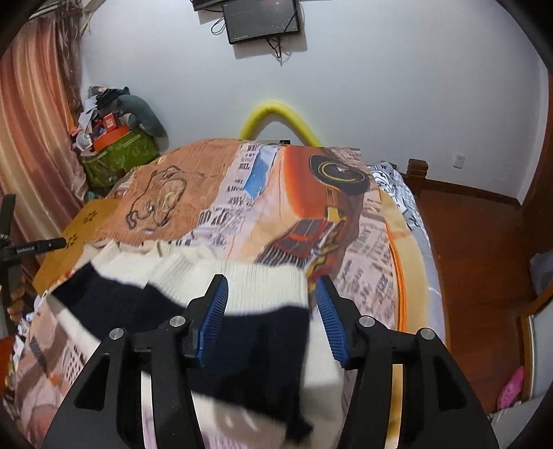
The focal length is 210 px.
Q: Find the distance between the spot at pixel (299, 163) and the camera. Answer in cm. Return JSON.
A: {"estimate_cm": 49.1}
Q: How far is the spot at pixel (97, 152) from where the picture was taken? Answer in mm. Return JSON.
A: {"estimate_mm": 1084}
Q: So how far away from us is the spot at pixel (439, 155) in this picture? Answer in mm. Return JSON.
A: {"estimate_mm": 1006}
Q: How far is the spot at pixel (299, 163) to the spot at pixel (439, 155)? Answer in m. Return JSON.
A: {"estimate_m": 1.198}
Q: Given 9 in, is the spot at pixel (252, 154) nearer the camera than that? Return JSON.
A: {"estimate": false}
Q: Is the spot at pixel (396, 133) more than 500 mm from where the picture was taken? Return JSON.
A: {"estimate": true}
